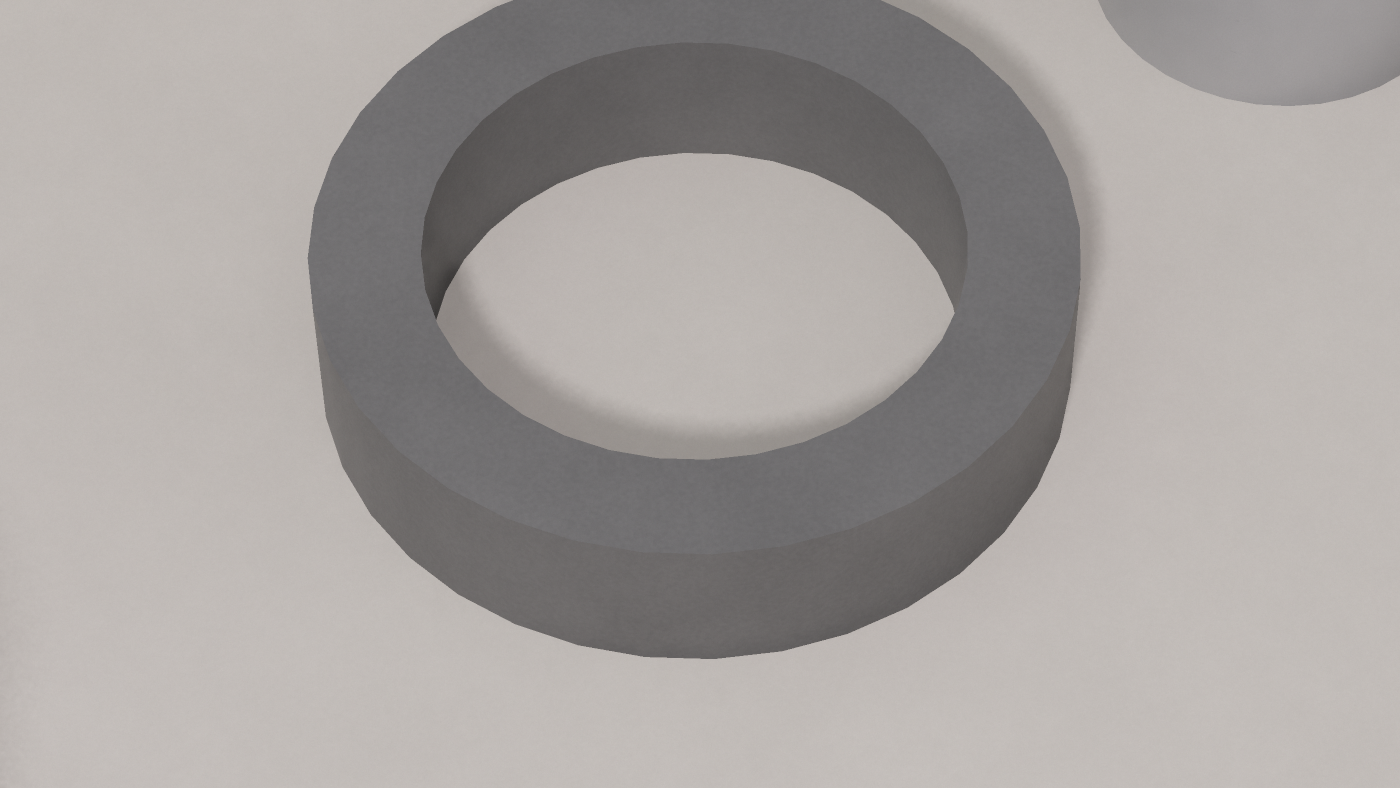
In this photo, does pixel x=819, y=713 lie less than 100cm from the point the shot was taken from? True or false?
True
From this vantage point, how far off is pixel x=895, y=17? No need to be exact.
Depth: 63cm.
How far does the camera sit from pixel x=964, y=141? No need to be exact.
Depth: 61cm.
What depth does the camera see pixel x=1000, y=189 at? No need to be exact.
Approximately 61cm.
